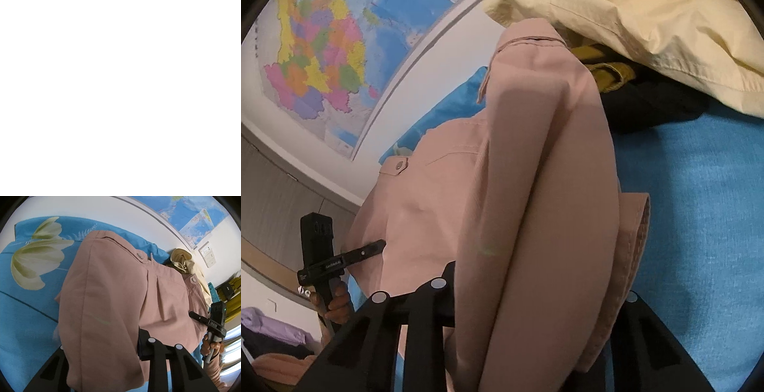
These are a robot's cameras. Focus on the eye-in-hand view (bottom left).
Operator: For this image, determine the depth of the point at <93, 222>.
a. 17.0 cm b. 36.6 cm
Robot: a.
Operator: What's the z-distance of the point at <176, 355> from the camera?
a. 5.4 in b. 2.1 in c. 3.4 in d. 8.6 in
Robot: b.
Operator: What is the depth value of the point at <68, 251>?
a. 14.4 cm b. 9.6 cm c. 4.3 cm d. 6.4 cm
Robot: a.
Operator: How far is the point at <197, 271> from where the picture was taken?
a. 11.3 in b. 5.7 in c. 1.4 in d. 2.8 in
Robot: a.
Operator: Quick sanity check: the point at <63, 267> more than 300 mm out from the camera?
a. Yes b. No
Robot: b.
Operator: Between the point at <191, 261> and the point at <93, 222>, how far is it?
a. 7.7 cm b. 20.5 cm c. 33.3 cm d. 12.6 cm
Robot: c.
